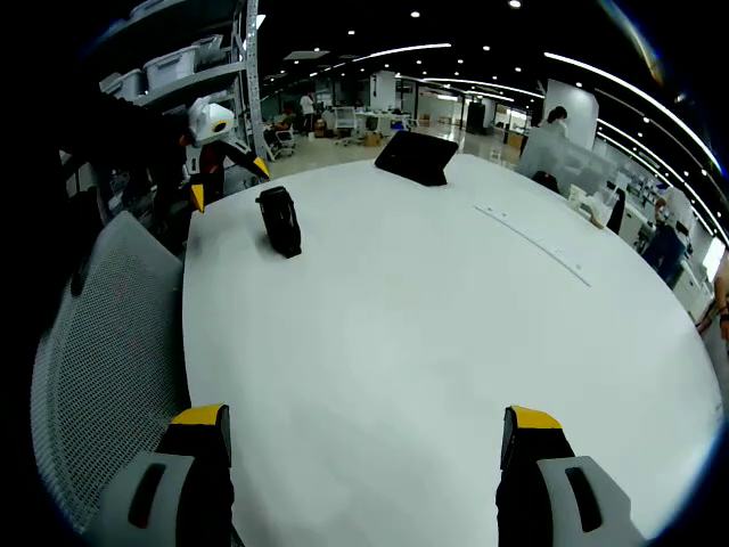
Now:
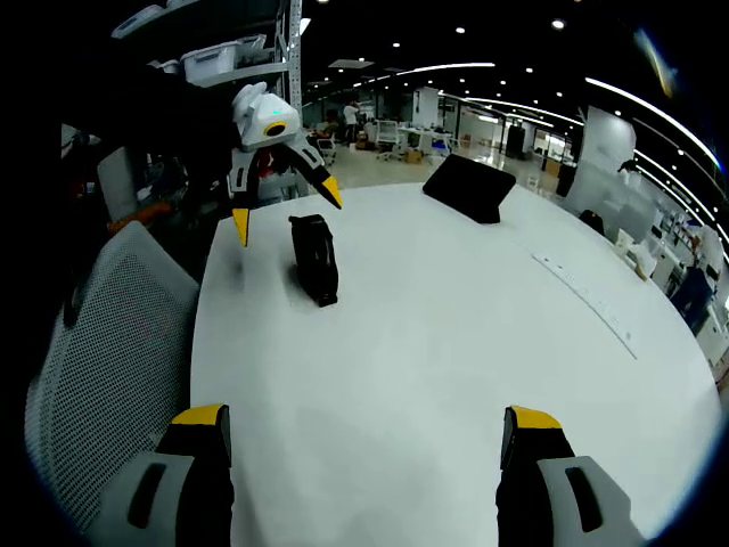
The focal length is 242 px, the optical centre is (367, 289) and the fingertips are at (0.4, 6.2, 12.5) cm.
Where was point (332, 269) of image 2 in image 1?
[295, 229]
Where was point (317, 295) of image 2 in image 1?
[284, 250]
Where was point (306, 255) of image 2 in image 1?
[273, 219]
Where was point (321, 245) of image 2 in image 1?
[285, 209]
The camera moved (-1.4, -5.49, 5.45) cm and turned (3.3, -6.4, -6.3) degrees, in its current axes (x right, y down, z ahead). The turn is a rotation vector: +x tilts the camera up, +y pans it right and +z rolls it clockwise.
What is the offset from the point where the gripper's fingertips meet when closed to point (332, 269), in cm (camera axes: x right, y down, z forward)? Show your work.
Match in image 1: (295, 229)
Lens distortion: too large to triangulate
Depth by eye ≈ 29.3 cm
Right of the camera ≈ -4.4 cm
Down from the camera ≈ -2.4 cm
Offset = (right, down, depth) − fingertips = (-4.4, -2.4, 29.3) − (0.4, 6.2, 12.5) = (-4.8, -8.6, 16.8) cm
Would closing now pinch that exact spot? no
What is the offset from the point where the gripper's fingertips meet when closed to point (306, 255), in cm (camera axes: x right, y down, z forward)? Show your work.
Match in image 1: (273, 219)
Lens distortion: too large to triangulate
Depth by eye ≈ 29.1 cm
Right of the camera ≈ -7.6 cm
Down from the camera ≈ -4.1 cm
Offset = (right, down, depth) − fingertips = (-7.6, -4.1, 29.1) − (0.4, 6.2, 12.5) = (-8.0, -10.3, 16.6) cm
Would closing now pinch that exact spot? no
